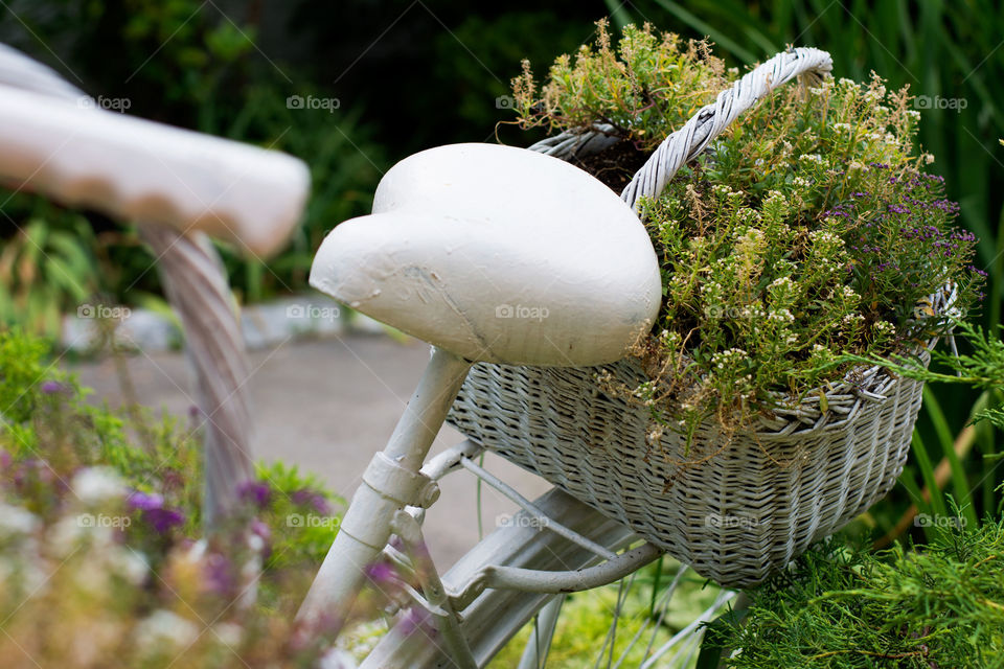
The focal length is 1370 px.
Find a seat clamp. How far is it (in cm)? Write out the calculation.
Location: (400, 483)
Edges: (366, 467), (436, 499)
Size in pixels = sqrt((436 - 366)^2 + (499 - 467)^2) = 77 px
True size: about 5.3 cm
Distance from the camera = focal length * true size / size in pixels = 1370 * 5.3 / 77 = 94.3 cm
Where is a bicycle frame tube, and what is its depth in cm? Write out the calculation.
Location: (387, 490)
Edges: (318, 618), (458, 356)
Size in pixels = sqrt((458 - 318)^2 + (618 - 356)^2) = 297 px
True size: about 20.4 cm
Distance from the camera = focal length * true size / size in pixels = 1370 * 20.4 / 297 = 94.1 cm
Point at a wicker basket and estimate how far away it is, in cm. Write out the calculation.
Location: (703, 480)
Edges: (535, 145), (803, 547)
Size in pixels = sqrt((803 - 535)^2 + (547 - 145)^2) = 483 px
True size: about 33.9 cm
Distance from the camera = focal length * true size / size in pixels = 1370 * 33.9 / 483 = 96.2 cm
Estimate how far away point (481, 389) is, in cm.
106.2
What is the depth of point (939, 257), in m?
0.95
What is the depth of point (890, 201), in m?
0.98
